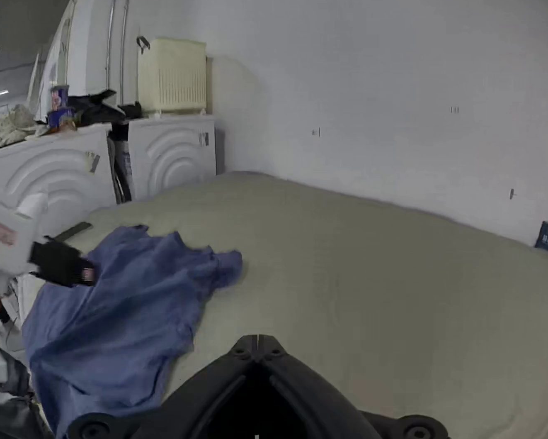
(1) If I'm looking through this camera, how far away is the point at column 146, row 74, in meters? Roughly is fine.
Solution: 1.05 meters.
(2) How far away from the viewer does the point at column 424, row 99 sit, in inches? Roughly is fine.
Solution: 31 inches.
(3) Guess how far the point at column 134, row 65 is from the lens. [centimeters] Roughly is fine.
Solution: 140 centimeters.
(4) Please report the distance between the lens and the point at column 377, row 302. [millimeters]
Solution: 372 millimeters.
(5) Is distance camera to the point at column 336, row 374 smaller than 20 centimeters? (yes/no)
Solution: No.
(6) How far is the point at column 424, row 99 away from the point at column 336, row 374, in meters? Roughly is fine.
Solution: 1.06 meters.
